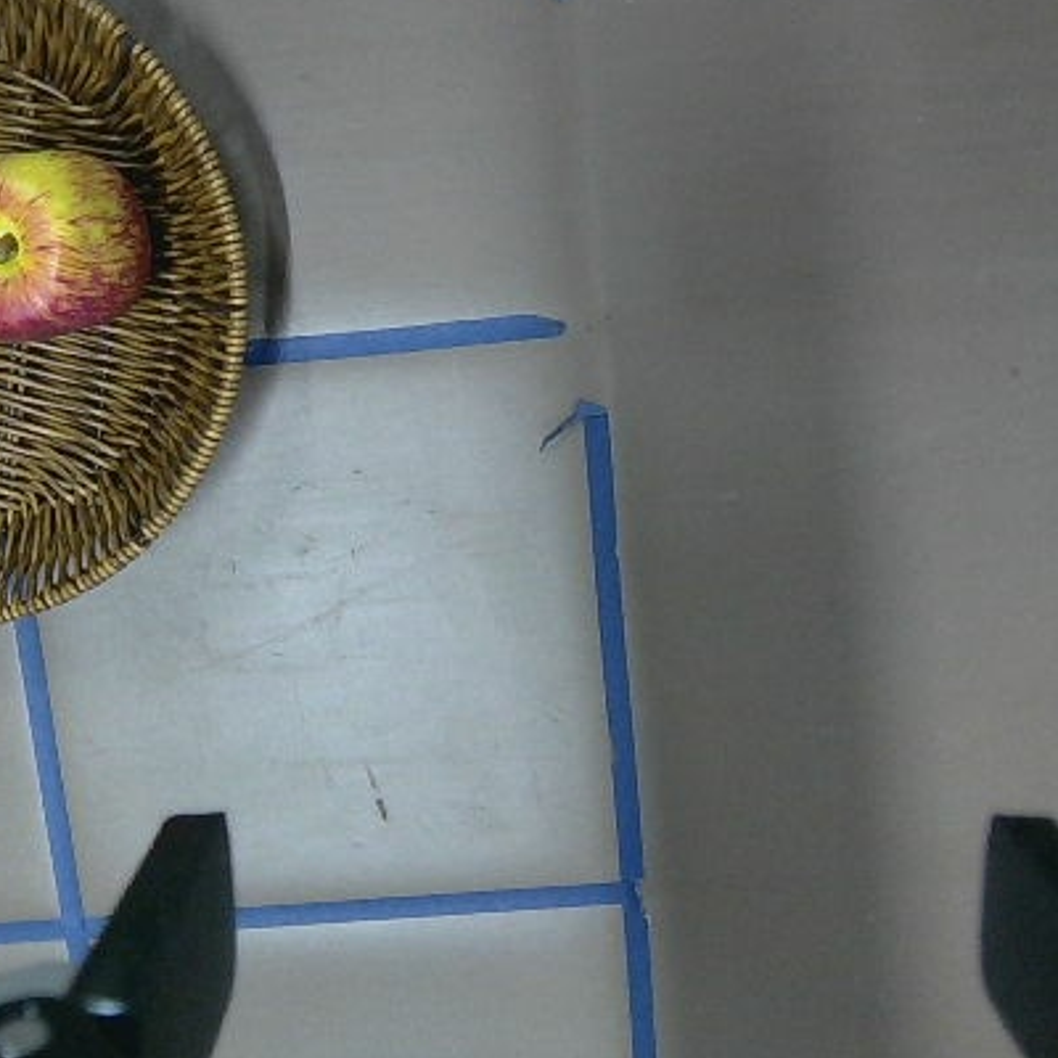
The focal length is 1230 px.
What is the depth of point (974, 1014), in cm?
50.5
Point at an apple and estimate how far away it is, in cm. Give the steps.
Location: (35, 236)
Edge pixels: (35, 152), (35, 339)
Apparent span = 339 − 152 = 187 px
Actual span ≈ 6.1 cm
Distance = focal length × actual span / apparent span = 1230 × 6.1 / 187 = 40.1 cm
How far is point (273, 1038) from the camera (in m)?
0.519
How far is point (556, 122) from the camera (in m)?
0.452
